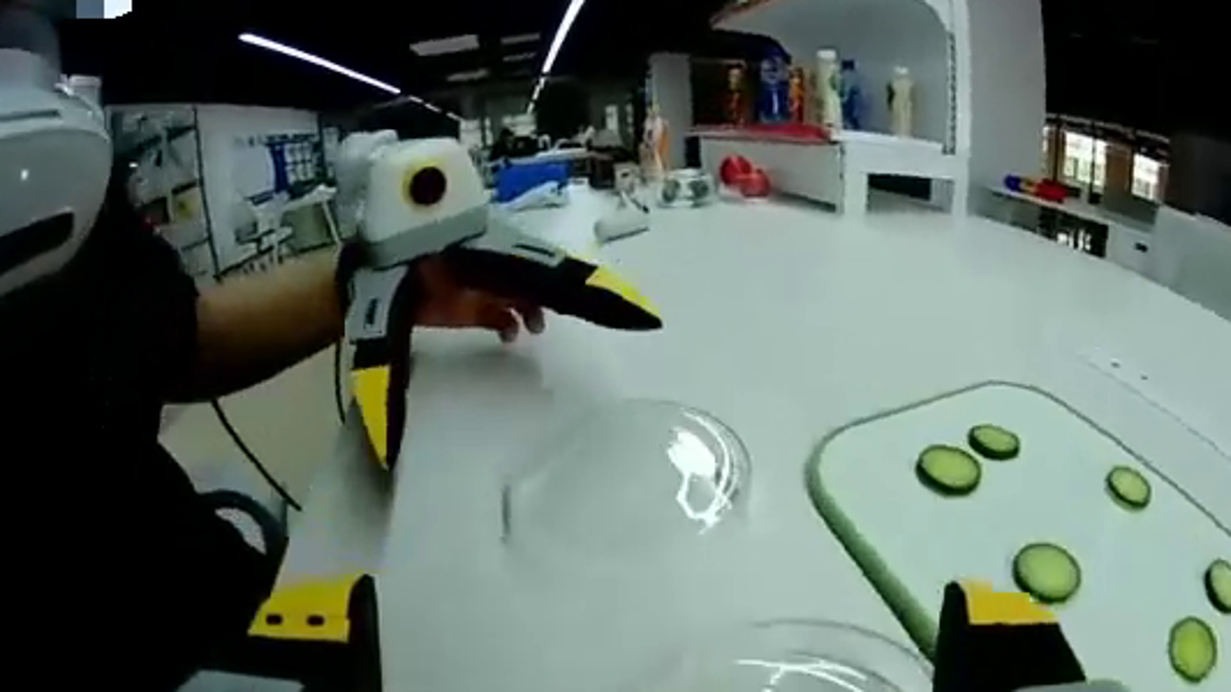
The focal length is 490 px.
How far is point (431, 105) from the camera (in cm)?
566.6
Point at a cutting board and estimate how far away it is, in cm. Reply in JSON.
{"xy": [917, 538], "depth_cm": 16.7}
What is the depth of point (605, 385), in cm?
30.8
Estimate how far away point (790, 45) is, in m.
1.283
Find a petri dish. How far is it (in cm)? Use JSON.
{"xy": [639, 480], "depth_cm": 22.4}
